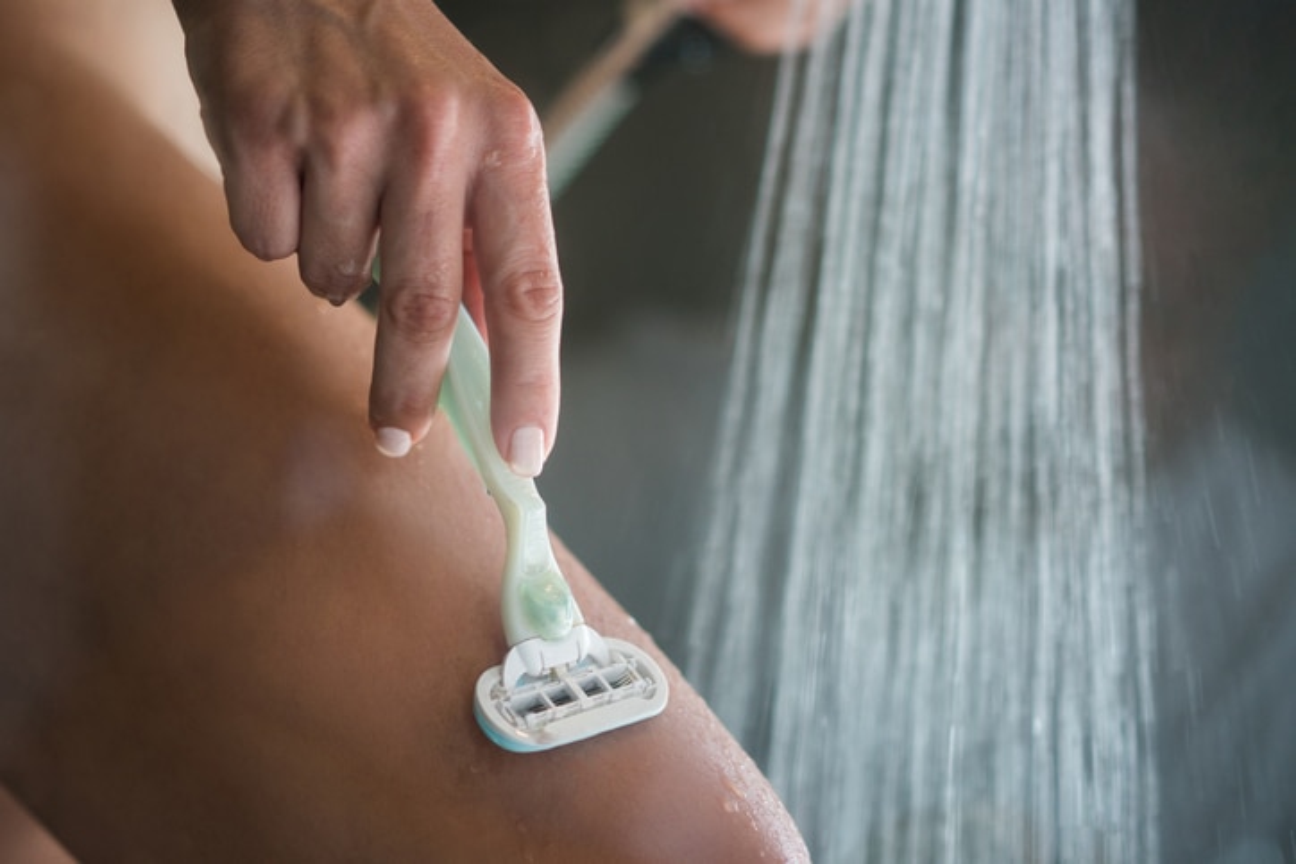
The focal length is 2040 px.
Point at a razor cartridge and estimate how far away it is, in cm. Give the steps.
Position in the image: (570, 698)
Edges: (477, 718), (663, 678)
Apparent span = √((663 − 477)² + (718 − 678)²) = 190 px
Physical span ≈ 4.5 cm
Distance = focal length × physical span / apparent span = 2040 × 4.5 / 190 = 48.3 cm
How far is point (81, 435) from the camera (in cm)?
50.5
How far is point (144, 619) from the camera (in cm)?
49.1
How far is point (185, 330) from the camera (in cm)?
52.0
